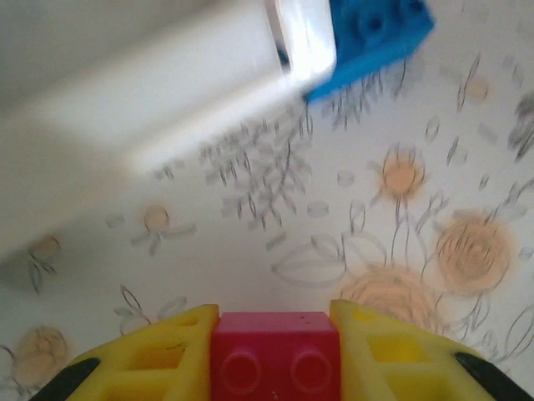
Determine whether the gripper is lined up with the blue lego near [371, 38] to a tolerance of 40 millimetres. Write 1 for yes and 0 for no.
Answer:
0
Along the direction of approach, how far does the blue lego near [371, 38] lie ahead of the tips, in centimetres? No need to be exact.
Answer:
roughly 5 centimetres
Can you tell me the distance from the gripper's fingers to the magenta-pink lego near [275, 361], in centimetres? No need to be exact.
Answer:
roughly 2 centimetres
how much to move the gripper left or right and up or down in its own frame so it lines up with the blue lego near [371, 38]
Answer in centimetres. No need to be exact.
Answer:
right 3 centimetres / up 7 centimetres
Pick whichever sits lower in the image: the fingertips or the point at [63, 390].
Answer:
the point at [63, 390]
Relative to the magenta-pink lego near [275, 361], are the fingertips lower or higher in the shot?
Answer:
higher
